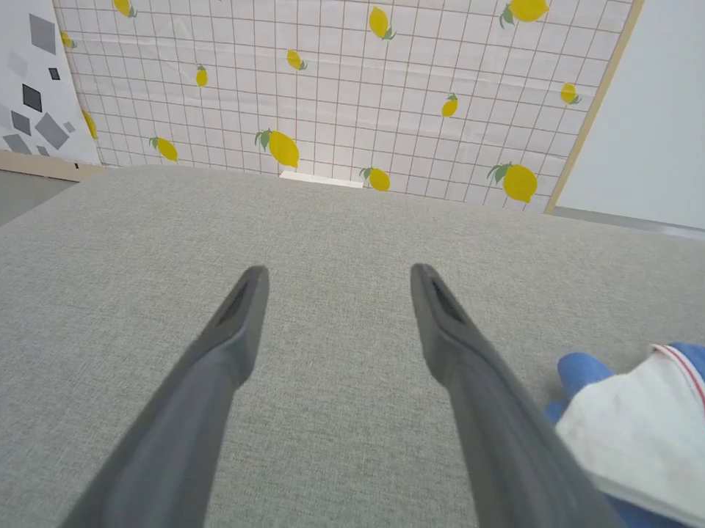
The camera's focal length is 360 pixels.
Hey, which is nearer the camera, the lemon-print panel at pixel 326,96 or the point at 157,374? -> the point at 157,374
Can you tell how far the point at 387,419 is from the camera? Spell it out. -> seven inches
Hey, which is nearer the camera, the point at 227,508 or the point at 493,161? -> the point at 227,508
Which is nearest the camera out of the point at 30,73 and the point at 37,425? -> the point at 37,425
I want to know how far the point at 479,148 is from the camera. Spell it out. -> thirty-three inches
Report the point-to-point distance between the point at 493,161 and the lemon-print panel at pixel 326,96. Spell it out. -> seventeen inches
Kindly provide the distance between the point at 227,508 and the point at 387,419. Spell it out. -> three inches
